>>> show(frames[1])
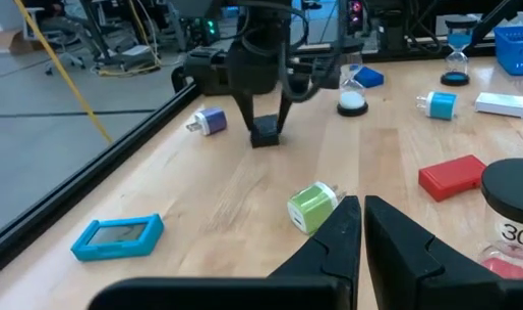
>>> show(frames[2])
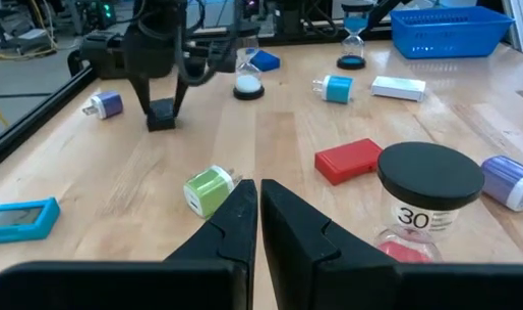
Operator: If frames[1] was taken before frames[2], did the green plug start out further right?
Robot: yes
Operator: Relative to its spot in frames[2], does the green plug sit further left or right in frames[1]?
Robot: right
